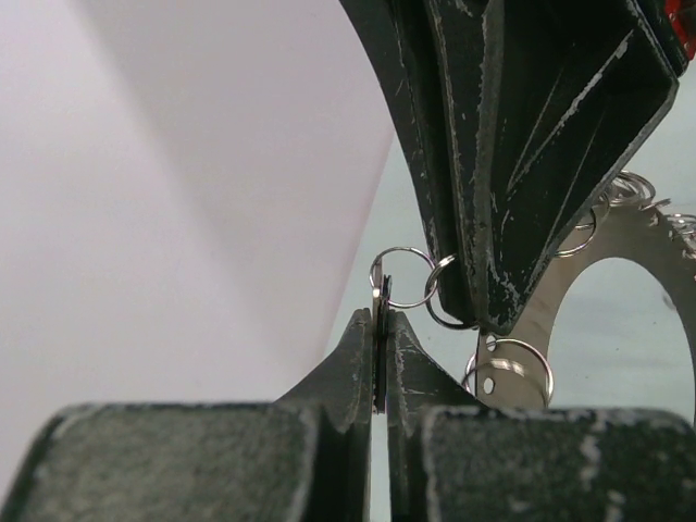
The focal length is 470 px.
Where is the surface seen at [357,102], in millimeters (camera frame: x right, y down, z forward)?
(19, -278, 824)

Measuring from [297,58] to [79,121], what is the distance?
334 mm

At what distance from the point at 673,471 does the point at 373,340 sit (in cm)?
8.7

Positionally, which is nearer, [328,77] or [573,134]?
[573,134]

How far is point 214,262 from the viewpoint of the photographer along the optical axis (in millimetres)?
704

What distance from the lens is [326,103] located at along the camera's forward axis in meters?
0.796

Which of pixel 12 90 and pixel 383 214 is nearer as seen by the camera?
pixel 12 90

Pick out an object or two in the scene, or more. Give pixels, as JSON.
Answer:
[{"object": "keyring", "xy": [650, 231]}]

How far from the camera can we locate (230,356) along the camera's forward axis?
0.714 metres

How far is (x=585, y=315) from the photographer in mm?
411

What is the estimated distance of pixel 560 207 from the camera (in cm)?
11.6

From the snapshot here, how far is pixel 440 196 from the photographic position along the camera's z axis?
116 millimetres

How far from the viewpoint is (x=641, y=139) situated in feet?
0.382

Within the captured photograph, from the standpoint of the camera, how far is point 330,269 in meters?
0.795

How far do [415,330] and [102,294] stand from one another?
16.16 inches

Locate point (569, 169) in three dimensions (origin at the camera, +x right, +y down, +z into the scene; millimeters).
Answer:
(57, -24, 115)

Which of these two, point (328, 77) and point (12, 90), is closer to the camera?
point (12, 90)

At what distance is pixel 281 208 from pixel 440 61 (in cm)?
66.2
